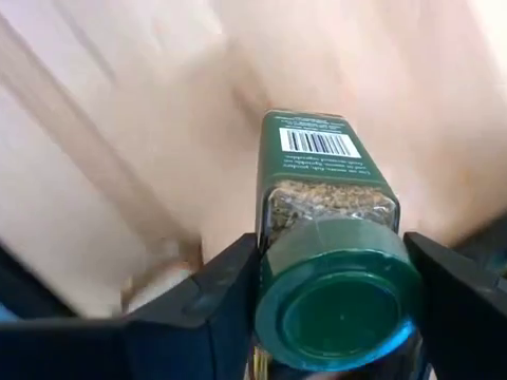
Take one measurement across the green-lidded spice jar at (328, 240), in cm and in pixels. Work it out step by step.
Real span ≈ 3.9 cm
Edge pixels: (258, 239), (402, 243)
Span in the image = √((402 − 258)² + (243 − 239)²) = 144 px
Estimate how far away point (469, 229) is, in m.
0.261
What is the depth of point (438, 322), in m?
0.089
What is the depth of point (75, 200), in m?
0.208
